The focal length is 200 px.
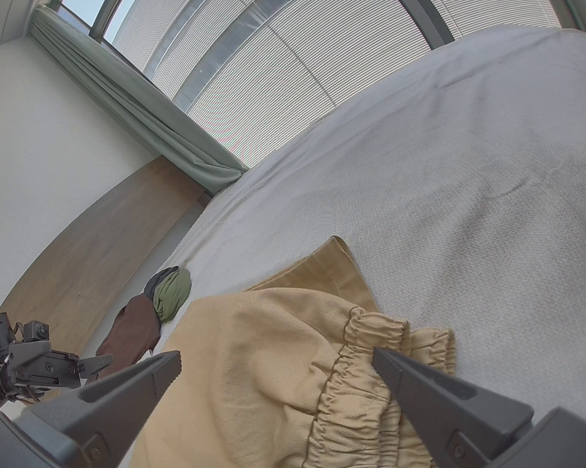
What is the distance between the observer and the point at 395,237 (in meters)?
0.141

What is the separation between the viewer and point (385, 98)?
17.41 inches

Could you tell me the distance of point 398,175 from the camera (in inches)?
7.51

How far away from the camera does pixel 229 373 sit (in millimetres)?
109

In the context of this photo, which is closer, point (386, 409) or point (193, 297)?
point (386, 409)

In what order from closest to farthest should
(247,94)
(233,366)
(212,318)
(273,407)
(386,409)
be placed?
1. (386,409)
2. (273,407)
3. (233,366)
4. (212,318)
5. (247,94)

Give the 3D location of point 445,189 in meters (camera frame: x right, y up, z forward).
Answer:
(0.117, 0.036, 0.137)

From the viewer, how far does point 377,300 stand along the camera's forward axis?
0.383ft

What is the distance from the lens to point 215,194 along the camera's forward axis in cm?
128.3

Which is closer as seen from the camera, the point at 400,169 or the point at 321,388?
the point at 321,388

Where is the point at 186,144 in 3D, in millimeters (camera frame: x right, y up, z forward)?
(-624, 548, 1074)

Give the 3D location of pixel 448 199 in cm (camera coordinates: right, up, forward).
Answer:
(11.3, 2.6, 12.9)

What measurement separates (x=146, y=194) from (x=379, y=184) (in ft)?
3.956

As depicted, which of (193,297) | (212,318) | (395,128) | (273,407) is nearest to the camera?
(273,407)

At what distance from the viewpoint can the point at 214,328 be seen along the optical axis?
14.4 cm

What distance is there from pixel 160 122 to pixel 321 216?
4.191 feet

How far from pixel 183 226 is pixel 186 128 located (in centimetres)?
57.8

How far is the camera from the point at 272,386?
0.092 meters

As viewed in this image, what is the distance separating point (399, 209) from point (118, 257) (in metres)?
1.062

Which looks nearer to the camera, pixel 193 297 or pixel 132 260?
pixel 193 297

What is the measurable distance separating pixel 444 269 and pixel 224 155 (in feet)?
4.151

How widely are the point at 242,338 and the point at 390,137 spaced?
0.998 ft

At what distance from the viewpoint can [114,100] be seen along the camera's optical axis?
86.1 cm
